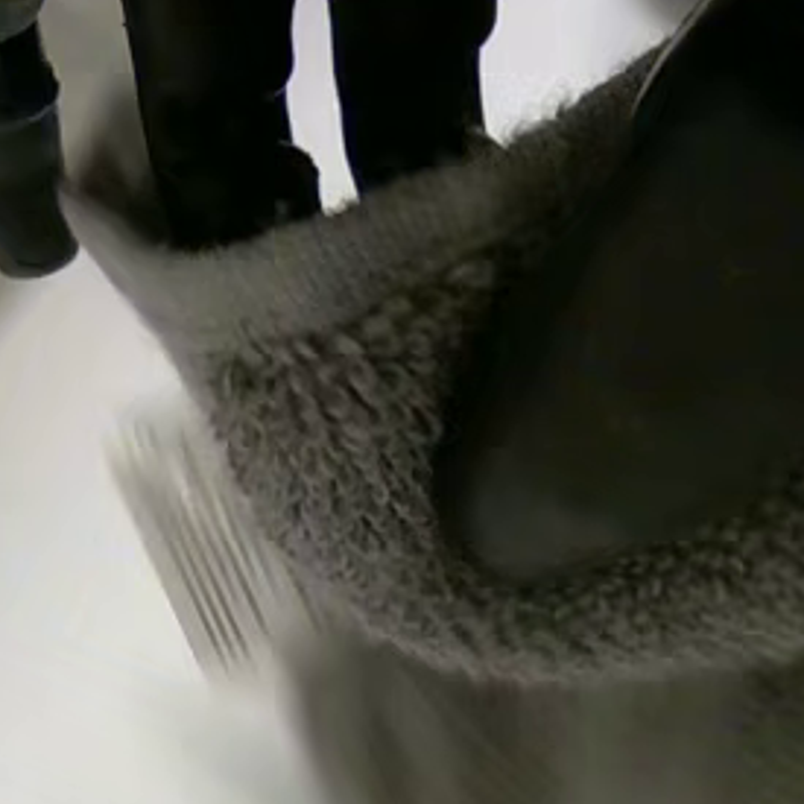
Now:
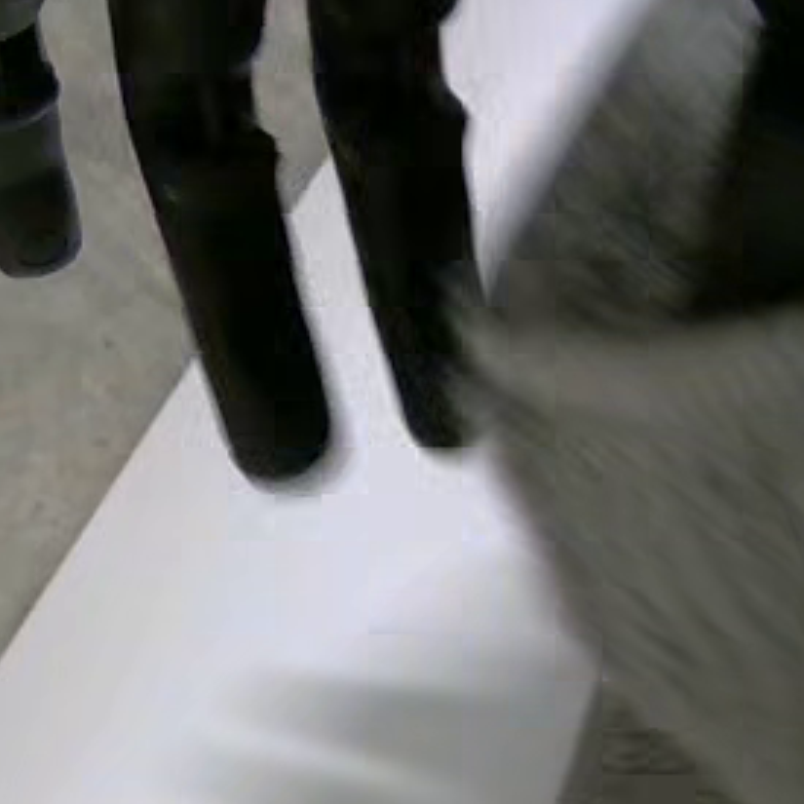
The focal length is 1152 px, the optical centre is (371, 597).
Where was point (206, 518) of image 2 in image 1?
[73, 367]
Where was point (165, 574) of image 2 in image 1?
[38, 406]
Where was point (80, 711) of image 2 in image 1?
out of view
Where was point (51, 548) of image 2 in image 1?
out of view
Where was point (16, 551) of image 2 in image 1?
out of view
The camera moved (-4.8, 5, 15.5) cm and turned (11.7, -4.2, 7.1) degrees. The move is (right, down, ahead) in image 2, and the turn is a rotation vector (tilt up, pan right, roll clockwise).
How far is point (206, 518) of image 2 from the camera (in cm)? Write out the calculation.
Same point in image 1: (73, 367)
Lens distortion: small
Corrected for the turn = (73, 367) rotated by (-11.7, 4.2, -7.1) degrees = (155, 639)
Shift in y = 639 - 518 = 121 px
Pixels from centre = 639 - 597 = 42 px
Depth = (focal length × move down - pixels from centre × move ahead) / shift = (1152 × 5 - 42 × 15.5) / 121 = (5760 - 651) / 121 = 5109 / 121 = 42.2 cm
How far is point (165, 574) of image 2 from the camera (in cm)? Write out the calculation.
Same point in image 1: (38, 406)
Lens distortion: small
Corrected for the turn = (38, 406) rotated by (-11.7, 4.2, -7.1) degrees = (124, 680)
Shift in y = 680 - 574 = 106 px
Pixels from centre = 680 - 597 = 83 px
Depth = (focal length × move down - pixels from centre × move ahead) / shift = (1152 × 5 - 83 × 15.5) / 106 = (5760 - 1286.5) / 106 = 4473.5 / 106 = 42.2 cm
